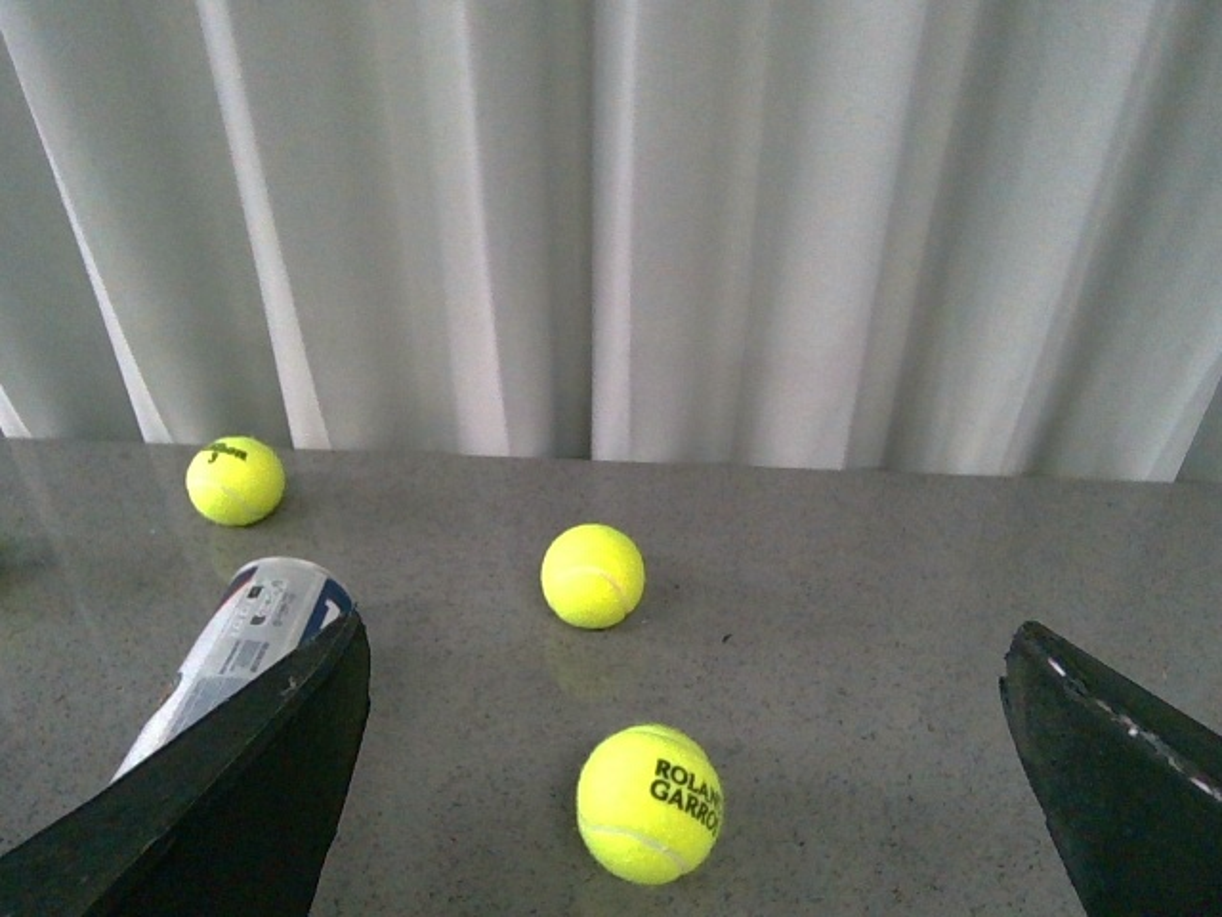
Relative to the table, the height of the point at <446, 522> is 0.0 inches.
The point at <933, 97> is 12.1 inches above the table.
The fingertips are 11.0 inches off the table.
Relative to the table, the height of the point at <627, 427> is 1.5 inches.
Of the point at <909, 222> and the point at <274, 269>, the point at <909, 222> is higher.
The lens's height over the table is 13.8 inches.
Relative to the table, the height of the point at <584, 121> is 11.2 inches.
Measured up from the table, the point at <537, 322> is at 5.0 inches.
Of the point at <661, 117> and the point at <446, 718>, the point at <446, 718> is lower.
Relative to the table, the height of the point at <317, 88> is 12.0 inches.
